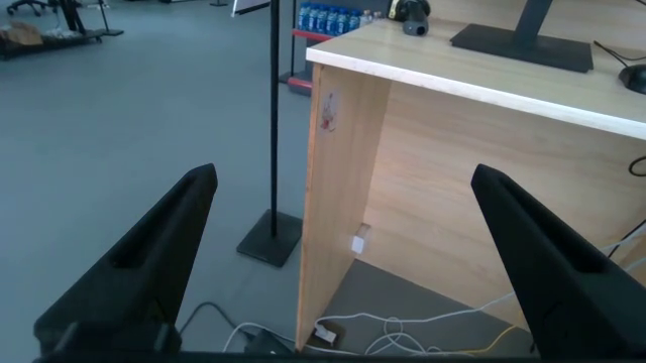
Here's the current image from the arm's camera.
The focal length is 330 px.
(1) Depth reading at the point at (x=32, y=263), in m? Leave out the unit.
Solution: 1.388
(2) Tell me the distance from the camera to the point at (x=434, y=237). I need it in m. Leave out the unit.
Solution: 1.085
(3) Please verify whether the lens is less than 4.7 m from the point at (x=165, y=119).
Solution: Yes.
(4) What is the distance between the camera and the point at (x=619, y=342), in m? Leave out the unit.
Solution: 0.067
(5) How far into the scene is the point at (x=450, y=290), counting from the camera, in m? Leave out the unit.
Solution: 1.167
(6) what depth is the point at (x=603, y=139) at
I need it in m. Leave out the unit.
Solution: 0.749
